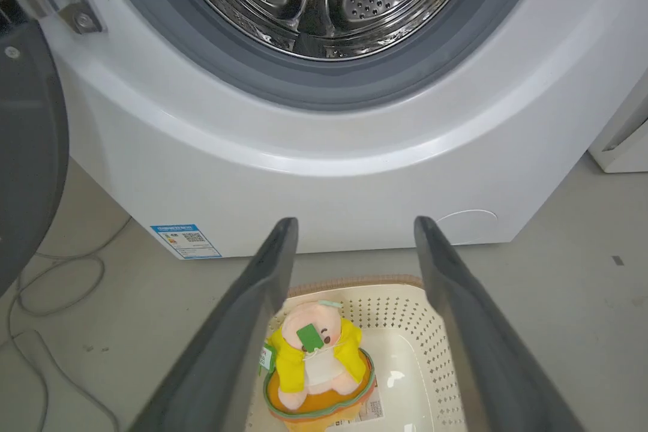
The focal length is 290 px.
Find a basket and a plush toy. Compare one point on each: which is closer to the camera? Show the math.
Basket: at (387, 308), depth ≈ 41.9 cm
Plush toy: at (315, 341), depth ≈ 33.3 cm
Compare the depths: 33.3 < 41.9
Closer: plush toy
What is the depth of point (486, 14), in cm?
24.3
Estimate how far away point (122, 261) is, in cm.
55.9
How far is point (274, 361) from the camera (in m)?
0.342
